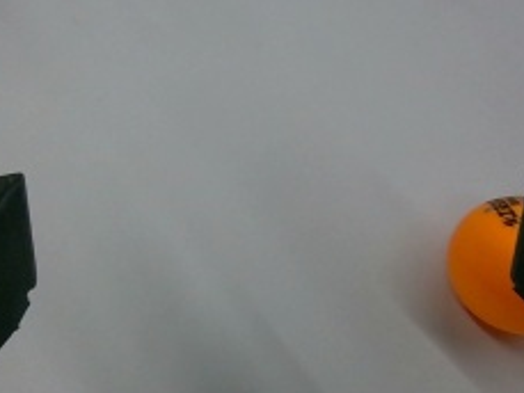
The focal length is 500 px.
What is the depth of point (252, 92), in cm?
21.7
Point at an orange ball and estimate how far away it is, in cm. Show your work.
Position in the image: (486, 236)
Edge pixels: (478, 206), (509, 332)
Apparent size = sqrt((509 - 478)^2 + (332 - 206)^2) = 130 px
True size: about 3.7 cm
Distance from the camera = focal length * true size / apparent size = 500 * 3.7 / 130 = 14.2 cm
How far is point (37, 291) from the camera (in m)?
0.165
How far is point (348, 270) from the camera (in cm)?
16.8
